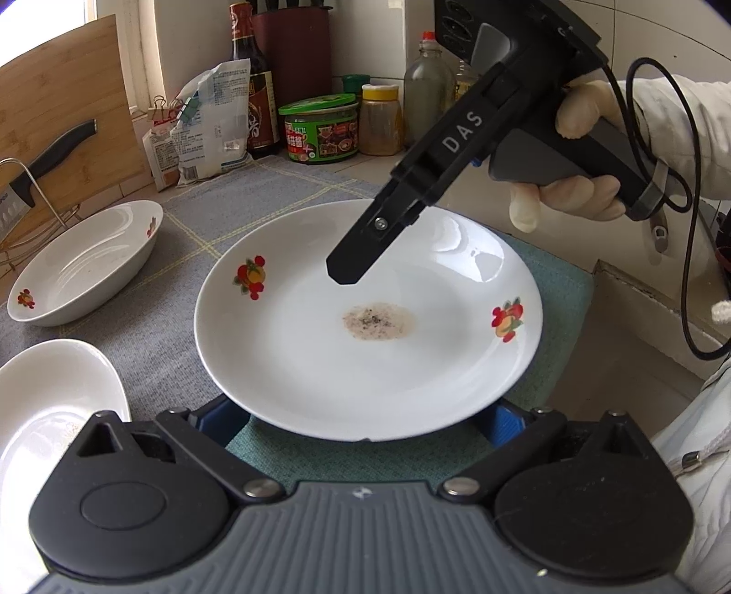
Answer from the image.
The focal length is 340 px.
Query: Where in the image do you see the teal cloth, and how far from the camera (in cm)?
Result: (558, 293), 21 centimeters
